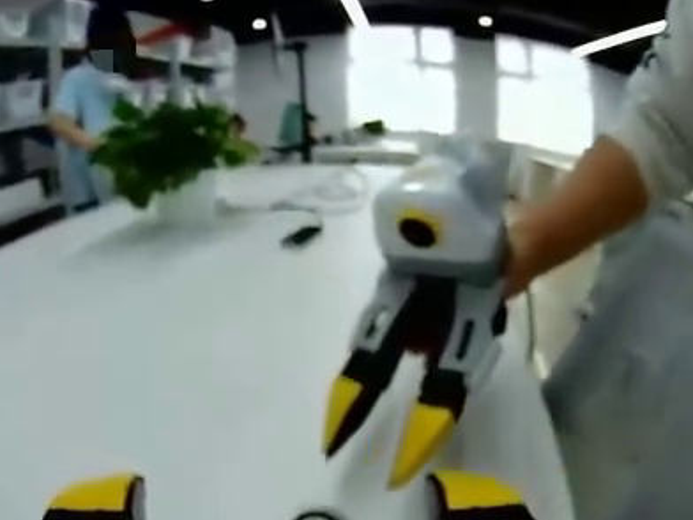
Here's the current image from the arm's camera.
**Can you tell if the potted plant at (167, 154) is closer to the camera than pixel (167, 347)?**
no

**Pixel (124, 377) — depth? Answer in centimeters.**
28.6 centimeters

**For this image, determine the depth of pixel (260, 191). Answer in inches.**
45.2 inches

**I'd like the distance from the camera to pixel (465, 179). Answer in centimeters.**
19.6 centimeters

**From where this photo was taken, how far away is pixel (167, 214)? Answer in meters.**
0.744 meters

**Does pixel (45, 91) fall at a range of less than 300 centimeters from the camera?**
yes

